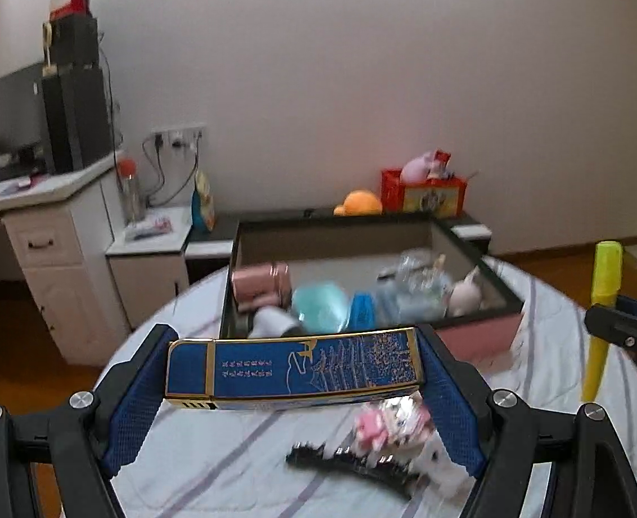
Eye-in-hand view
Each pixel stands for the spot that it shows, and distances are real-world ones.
the spot at column 134, row 235 ↔ the spot at column 188, row 239 distance:
21cm.
the bed seen at column 241, row 501 distance from viewpoint:
18cm.
spatial distance the spot at column 245, row 402 to the bed seen at column 241, row 501:
16cm.
estimated depth of the spot at column 447, row 27:
120cm.
the spot at column 405, row 130 distance from viewpoint:
140cm.
